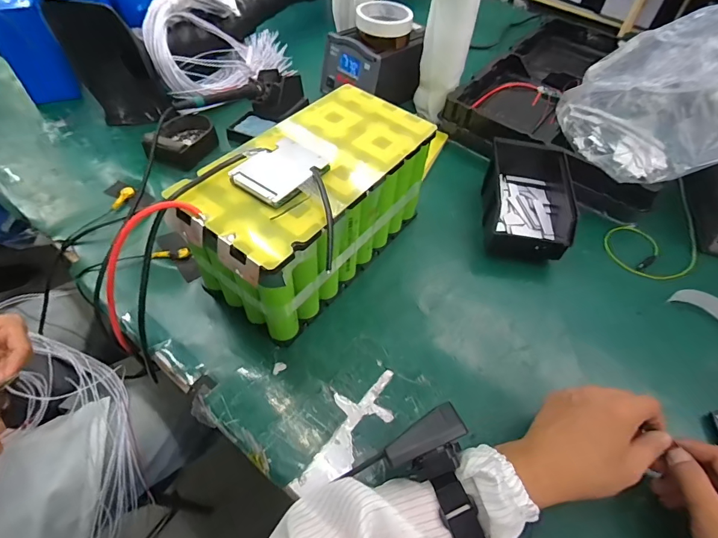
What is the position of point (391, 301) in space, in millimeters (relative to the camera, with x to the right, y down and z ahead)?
(40, 40, 487)

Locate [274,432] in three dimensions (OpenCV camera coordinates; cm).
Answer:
(-8.0, 15.7, 39.0)

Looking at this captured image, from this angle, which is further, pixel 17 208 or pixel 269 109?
pixel 269 109

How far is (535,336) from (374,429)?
0.727ft

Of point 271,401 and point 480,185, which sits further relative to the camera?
point 480,185

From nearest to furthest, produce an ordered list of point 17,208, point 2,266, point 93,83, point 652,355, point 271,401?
point 271,401 < point 652,355 < point 17,208 < point 93,83 < point 2,266

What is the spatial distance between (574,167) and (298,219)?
0.451 meters

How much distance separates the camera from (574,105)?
61.6 cm

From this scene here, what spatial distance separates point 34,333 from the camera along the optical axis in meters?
0.572

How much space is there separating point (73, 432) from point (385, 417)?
1.300ft

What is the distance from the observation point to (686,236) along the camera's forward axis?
563 millimetres

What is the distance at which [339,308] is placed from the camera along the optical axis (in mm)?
476

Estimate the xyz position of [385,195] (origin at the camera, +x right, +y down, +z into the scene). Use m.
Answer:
(0.030, -0.082, 0.450)

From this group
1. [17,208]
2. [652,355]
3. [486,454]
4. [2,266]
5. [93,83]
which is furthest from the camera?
[2,266]

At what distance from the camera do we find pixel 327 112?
0.469 m

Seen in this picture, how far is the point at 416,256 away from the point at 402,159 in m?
0.150

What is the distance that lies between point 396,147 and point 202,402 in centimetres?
33.0

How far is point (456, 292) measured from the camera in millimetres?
499

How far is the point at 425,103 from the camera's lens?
0.693 m

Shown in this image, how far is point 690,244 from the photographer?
54.3 centimetres

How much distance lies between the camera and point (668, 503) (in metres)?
0.321

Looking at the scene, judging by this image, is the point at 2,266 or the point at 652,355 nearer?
the point at 652,355

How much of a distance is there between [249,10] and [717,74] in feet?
2.465
